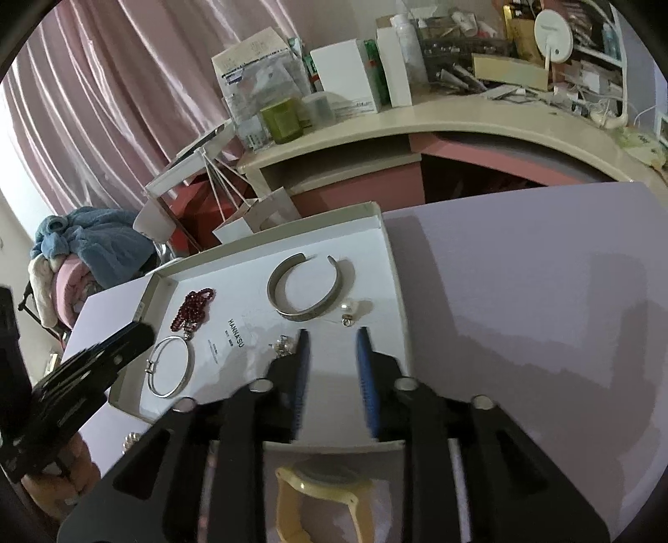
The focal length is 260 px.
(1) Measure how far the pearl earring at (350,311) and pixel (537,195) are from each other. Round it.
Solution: 9 inches.
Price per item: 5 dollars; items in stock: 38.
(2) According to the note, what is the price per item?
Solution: The price per item is 5 dollars.
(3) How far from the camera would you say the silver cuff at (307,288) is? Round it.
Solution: 8 inches.
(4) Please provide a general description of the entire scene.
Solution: A shallow white box lid holding several pieces of jewelry rests on a pale lilac table, with dark gripper jaws in the foreground. Behind it, a curved desk is cluttered with boxes, containers and other household items. A shiny pink curtain hangs at the left, near a pile of folded or heaped fabric.
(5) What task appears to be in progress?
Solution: Handling or sorting jewelry
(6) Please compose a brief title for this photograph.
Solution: Gripper Above a Tray of Jewelry
